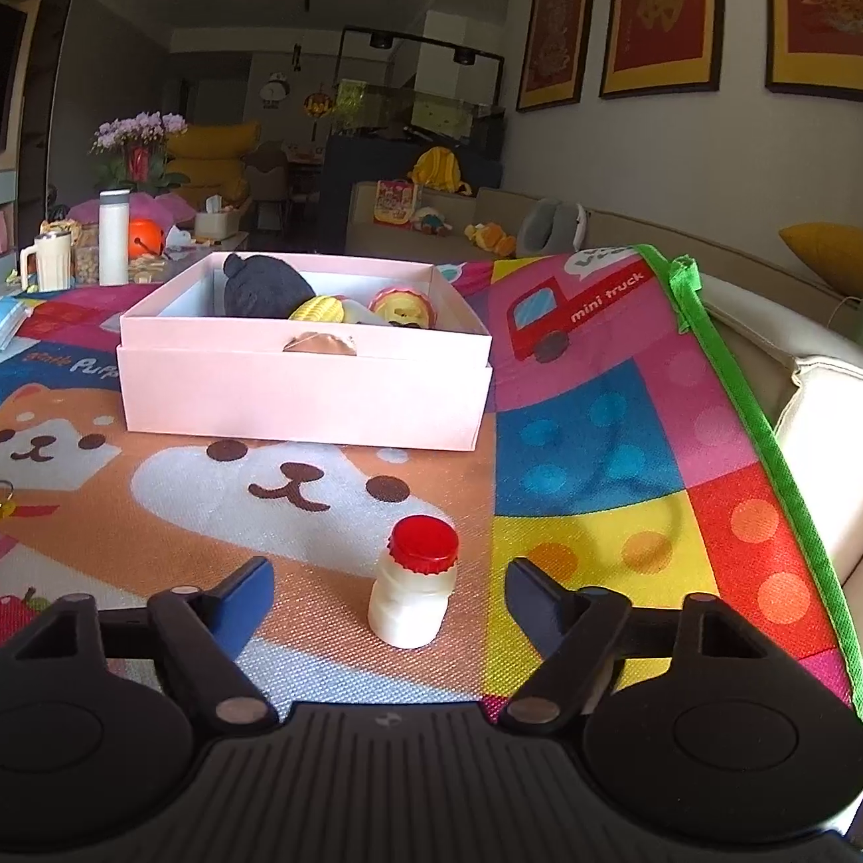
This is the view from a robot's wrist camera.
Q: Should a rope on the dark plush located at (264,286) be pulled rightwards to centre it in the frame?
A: Yes.
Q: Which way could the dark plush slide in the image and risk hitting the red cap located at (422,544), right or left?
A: Right.
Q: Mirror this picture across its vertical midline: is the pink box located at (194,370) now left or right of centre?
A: Right.
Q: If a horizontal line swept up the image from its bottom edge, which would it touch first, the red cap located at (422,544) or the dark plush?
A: The red cap.
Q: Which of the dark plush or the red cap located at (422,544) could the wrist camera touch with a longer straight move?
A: The dark plush.
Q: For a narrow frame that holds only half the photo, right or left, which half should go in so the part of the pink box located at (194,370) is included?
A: Left.
